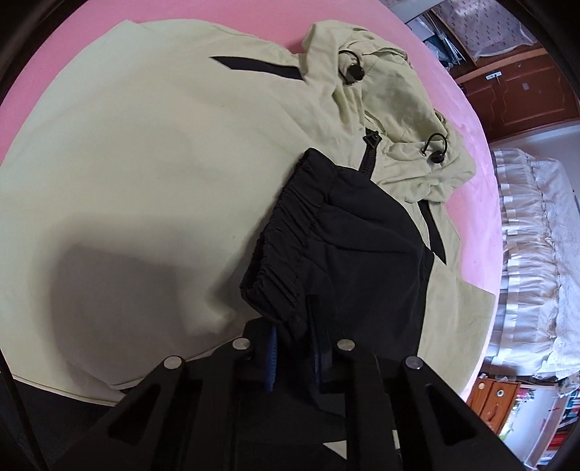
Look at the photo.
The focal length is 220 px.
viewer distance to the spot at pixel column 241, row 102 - 11.9 cm
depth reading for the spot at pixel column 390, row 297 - 15.6 cm
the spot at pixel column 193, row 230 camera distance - 10.3 cm
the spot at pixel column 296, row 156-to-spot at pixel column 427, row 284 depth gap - 6.4 cm
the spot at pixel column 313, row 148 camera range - 13.6 cm
